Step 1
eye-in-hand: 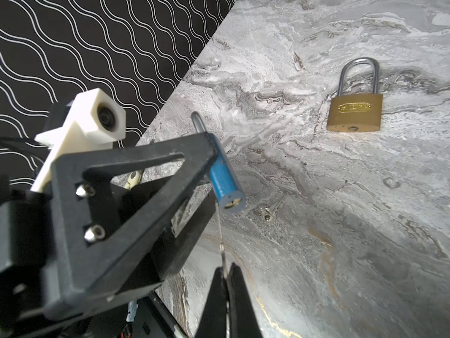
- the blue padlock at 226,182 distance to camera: 9.7 cm
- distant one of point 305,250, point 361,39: point 361,39
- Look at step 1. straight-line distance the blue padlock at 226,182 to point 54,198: 7.8 cm
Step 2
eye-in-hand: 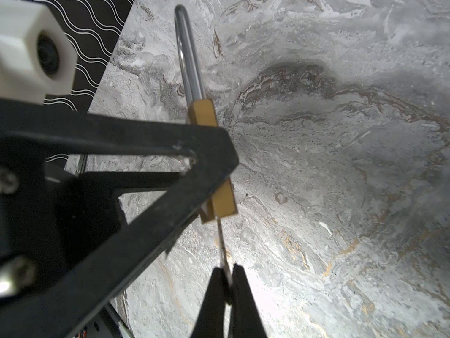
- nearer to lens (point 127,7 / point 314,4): point 314,4
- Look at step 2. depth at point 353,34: 21.6 cm
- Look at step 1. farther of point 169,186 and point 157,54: point 157,54
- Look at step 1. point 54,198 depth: 9.1 cm
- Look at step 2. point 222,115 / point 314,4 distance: 17.3 cm
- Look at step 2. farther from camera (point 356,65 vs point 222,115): point 222,115
